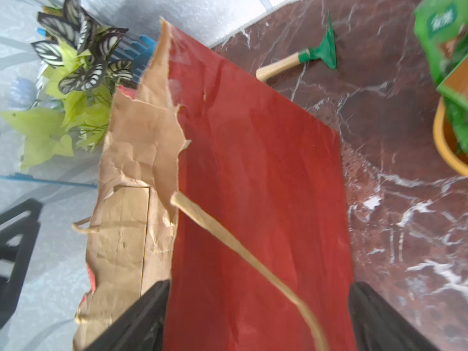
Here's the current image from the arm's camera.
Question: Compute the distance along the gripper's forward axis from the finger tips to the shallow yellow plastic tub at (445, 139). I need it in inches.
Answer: 5.1

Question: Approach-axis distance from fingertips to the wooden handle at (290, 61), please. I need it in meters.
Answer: 0.356

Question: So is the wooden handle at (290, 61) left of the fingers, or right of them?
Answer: right

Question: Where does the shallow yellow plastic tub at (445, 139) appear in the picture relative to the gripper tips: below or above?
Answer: above

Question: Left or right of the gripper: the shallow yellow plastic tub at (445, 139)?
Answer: right

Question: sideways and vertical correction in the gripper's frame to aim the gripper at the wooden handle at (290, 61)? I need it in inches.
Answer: right by 2.0, then up by 2.9

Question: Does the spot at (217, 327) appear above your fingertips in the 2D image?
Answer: no

